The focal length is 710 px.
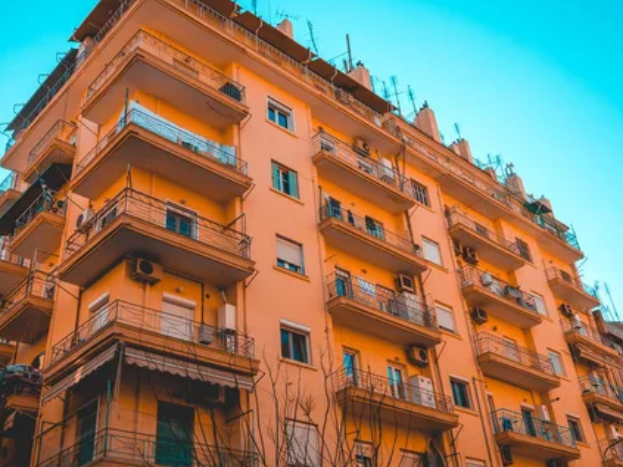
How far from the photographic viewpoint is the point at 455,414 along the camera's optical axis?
2186cm

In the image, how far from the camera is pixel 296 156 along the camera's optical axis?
24136 mm

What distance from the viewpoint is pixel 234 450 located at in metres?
16.5

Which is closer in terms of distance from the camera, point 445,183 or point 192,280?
point 192,280

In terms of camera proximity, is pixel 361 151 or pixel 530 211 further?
pixel 530 211

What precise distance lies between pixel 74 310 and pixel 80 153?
6095 mm

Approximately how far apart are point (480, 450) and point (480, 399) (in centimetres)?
195

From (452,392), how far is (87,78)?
1646 centimetres

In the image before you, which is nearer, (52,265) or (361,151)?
(52,265)

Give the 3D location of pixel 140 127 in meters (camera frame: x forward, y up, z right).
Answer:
(18.78, 2.82, -4.55)

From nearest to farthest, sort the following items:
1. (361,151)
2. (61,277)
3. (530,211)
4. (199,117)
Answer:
(61,277) < (199,117) < (361,151) < (530,211)

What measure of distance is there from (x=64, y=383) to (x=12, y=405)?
219cm

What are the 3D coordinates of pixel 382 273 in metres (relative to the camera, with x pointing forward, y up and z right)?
(24.90, -1.40, 2.49)

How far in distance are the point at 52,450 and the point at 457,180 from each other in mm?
20278

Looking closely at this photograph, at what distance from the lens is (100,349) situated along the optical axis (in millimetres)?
15710

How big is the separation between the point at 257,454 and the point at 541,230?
75.7ft

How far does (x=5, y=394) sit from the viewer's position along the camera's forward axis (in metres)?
18.2

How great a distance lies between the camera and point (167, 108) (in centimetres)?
2163

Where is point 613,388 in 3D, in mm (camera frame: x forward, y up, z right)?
(33427, -7289, 14241)

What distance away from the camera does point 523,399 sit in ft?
88.9

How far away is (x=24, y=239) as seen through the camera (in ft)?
72.8

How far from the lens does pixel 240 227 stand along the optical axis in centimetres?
2027

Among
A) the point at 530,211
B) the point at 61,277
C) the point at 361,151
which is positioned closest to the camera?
the point at 61,277
